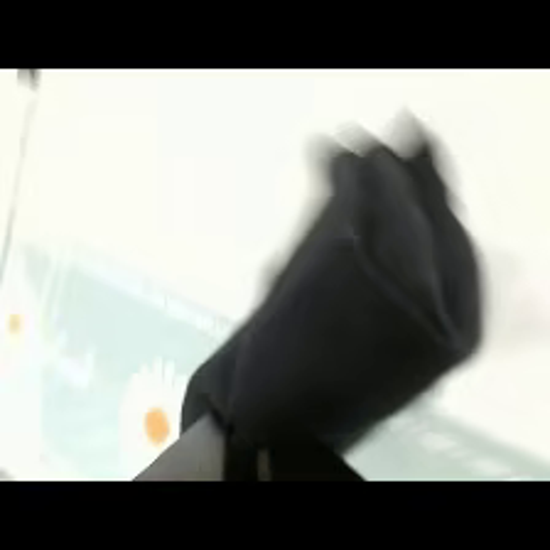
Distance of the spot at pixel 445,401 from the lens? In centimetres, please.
~38.5 cm

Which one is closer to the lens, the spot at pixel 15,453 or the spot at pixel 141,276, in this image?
the spot at pixel 141,276

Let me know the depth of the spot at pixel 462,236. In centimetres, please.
~38.1 cm

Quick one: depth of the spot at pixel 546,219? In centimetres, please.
~34.8 cm

